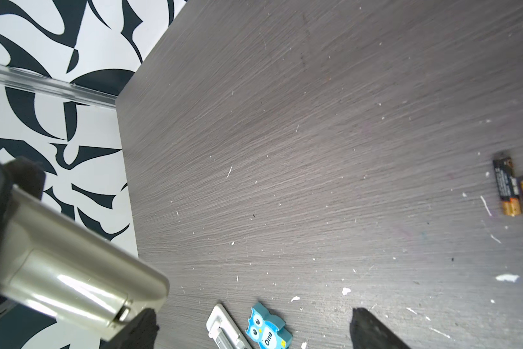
**Question:** Should the hand be moved left or right to match up with the battery at pixel (501, 163)?
A) left B) right
**Answer:** B

**Question:** depth from camera for the battery at pixel (501, 163)
A) 6.7 inches B) 3.2 inches C) 1.5 inches
**Answer:** A

**Question:** To aim at the battery at pixel (501, 163), must I shift up or down in what my camera sees?
A) up B) down
**Answer:** A

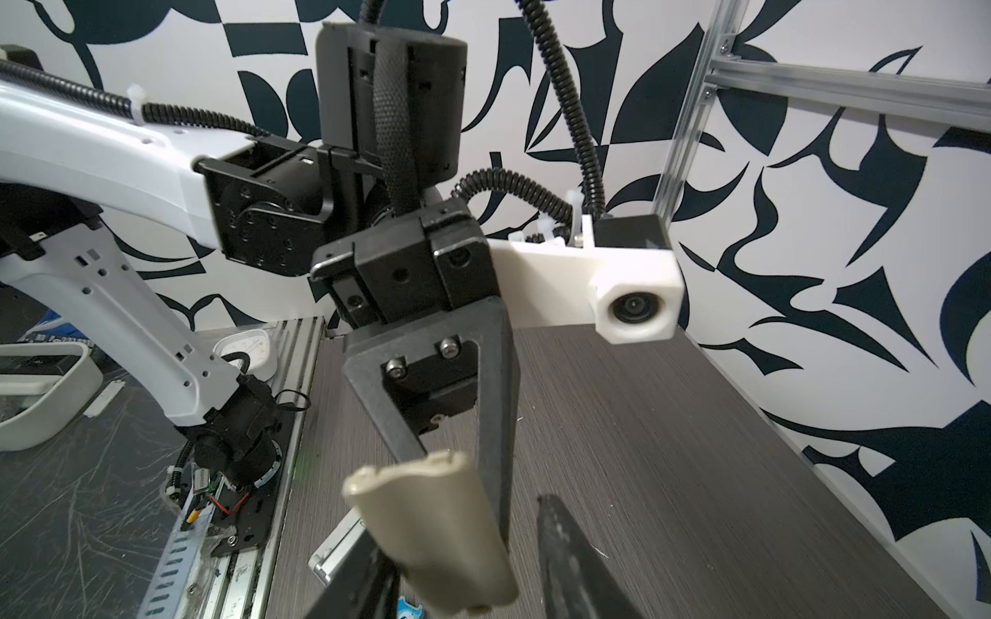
**Question:** depth from camera for the beige battery cover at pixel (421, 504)
A) 2.6 inches B) 5.2 inches
**Answer:** A

**Question:** To aim at the beige battery cover, must I shift up or down in what my camera sees?
A) up B) down
**Answer:** A

